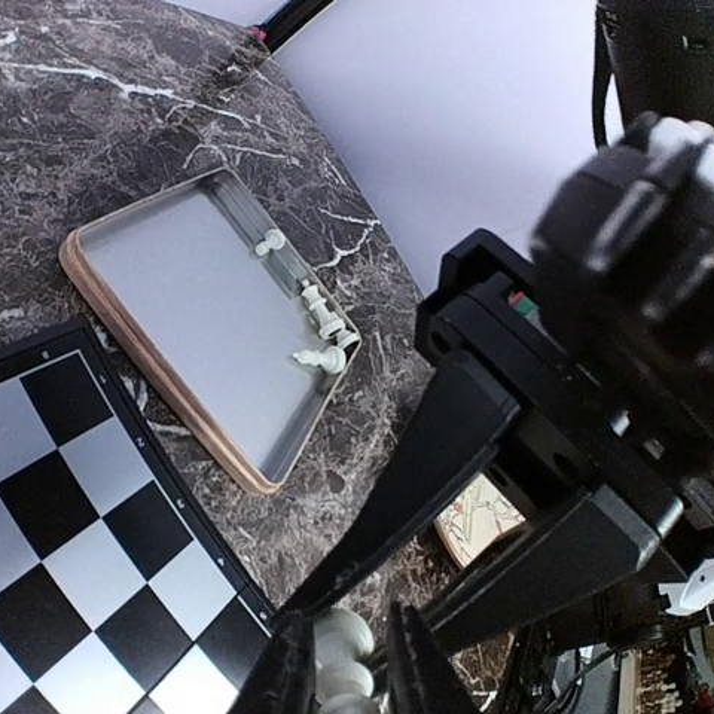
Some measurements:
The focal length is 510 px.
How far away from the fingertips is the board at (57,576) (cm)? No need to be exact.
12

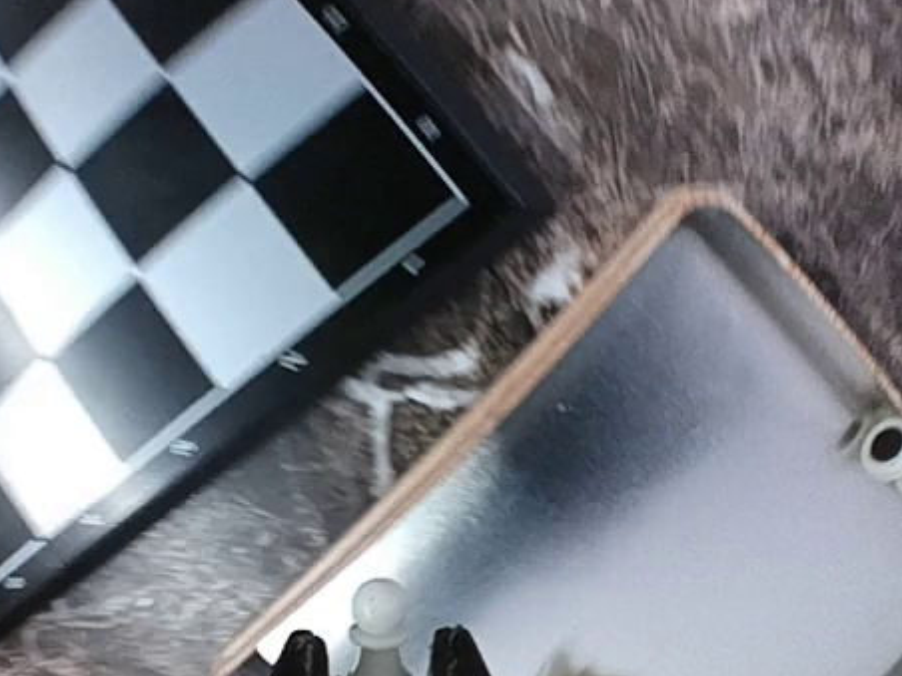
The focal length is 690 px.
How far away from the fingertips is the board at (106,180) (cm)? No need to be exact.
11

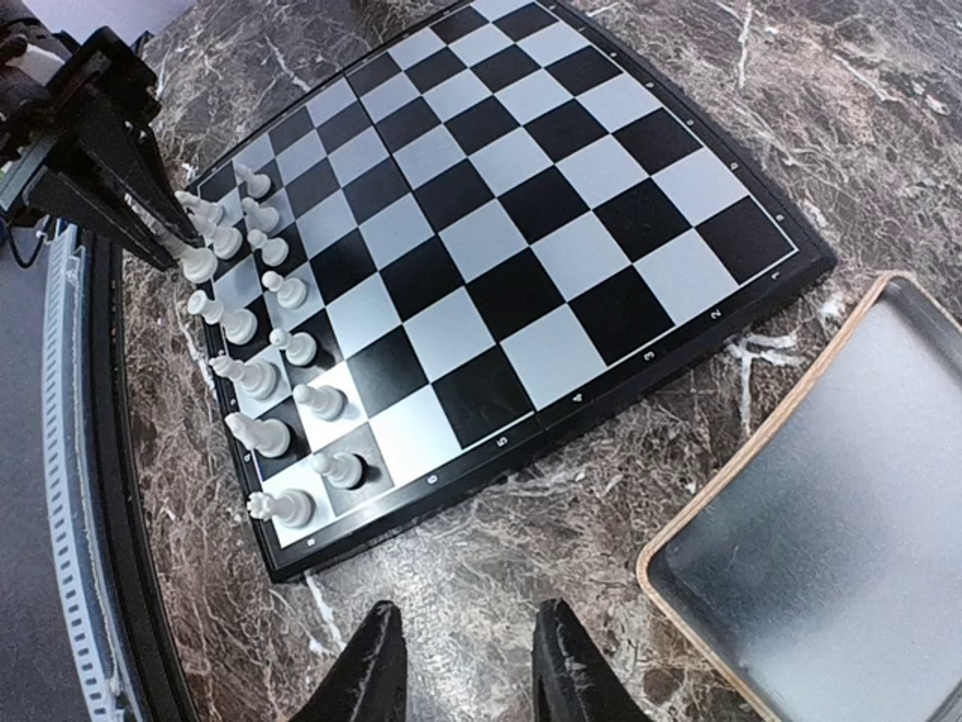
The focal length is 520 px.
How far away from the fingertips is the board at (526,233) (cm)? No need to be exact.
17

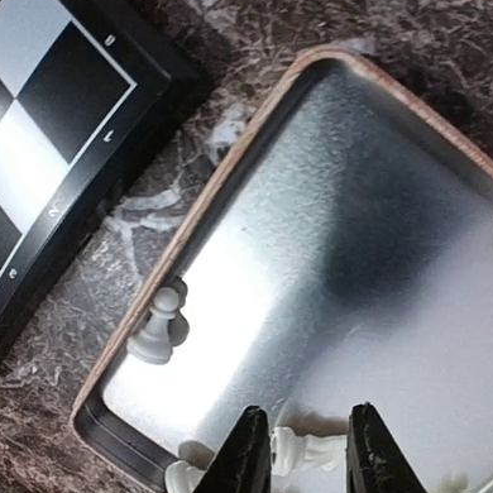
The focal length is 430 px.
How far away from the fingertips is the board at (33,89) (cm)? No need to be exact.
12

